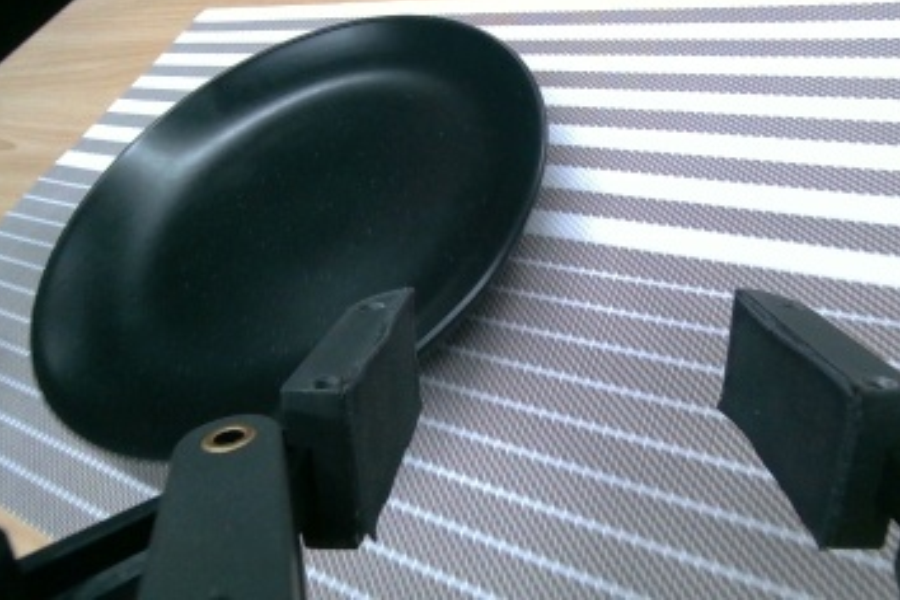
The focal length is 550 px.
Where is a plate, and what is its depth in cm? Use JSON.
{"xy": [283, 230], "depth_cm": 23.1}
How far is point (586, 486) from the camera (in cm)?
15.1
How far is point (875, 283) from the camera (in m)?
0.16
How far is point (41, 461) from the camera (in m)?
0.21
